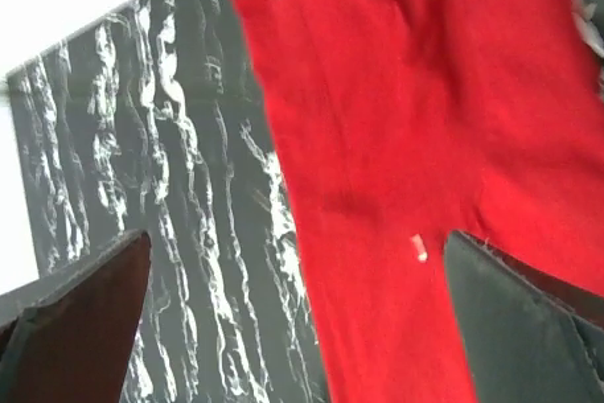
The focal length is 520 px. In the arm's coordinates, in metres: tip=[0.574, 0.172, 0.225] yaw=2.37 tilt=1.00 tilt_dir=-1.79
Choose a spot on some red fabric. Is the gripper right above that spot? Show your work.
Red fabric: at (426, 70)
Going straight down, the gripper lands at: (513, 187)
Offset right in the picture ≈ -0.053 m
Offset up in the picture ≈ 0.072 m
Picture right, in the arm's axes = (cos(yaw), sin(yaw)) = (cos(2.37), sin(2.37)) = (-0.717, 0.697)
Picture up, in the arm's axes = (-sin(yaw), cos(yaw)) = (-0.697, -0.717)
Move = offset right * picture right + offset up * picture up = -0.053 * (-0.717, 0.697) + 0.072 * (-0.697, -0.717) = (-0.012, -0.089) m
New position = tip + move = (0.574, 0.172) + (-0.012, -0.089) = (0.562, 0.083) m
Distance to move = sqrt((-0.012)^2 + (-0.089)^2) = 0.090 m
Lined up (within 0.02 m)? 0.090 >= 0.02, so no
